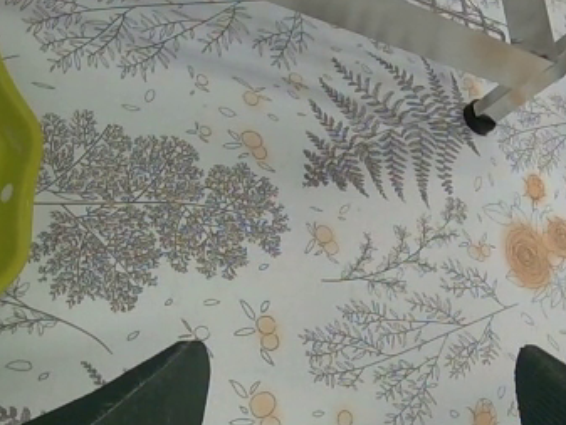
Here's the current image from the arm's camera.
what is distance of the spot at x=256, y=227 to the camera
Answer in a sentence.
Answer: The range from the camera to the spot at x=256, y=227 is 32.3 cm.
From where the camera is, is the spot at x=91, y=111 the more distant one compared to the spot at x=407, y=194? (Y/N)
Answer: N
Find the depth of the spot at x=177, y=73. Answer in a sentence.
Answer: The distance between the camera and the spot at x=177, y=73 comes out to 33.6 cm.
